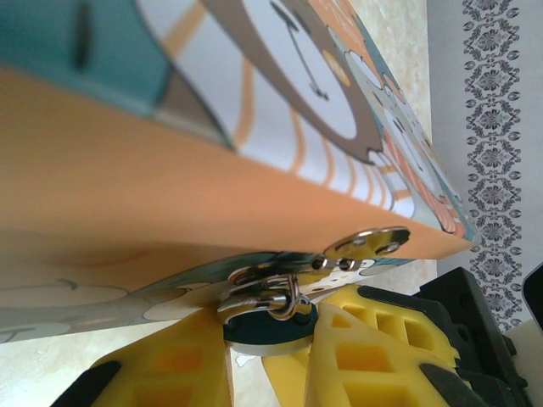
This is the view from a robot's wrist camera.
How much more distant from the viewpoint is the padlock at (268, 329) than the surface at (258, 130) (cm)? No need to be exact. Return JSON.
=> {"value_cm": 5}
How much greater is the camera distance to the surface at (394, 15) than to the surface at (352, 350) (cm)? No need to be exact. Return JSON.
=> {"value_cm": 32}
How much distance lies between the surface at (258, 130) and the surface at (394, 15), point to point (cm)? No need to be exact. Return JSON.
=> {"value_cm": 45}
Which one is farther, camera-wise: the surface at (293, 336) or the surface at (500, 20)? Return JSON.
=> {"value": "surface at (500, 20)"}
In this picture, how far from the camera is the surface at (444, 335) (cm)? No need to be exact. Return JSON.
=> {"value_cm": 12}
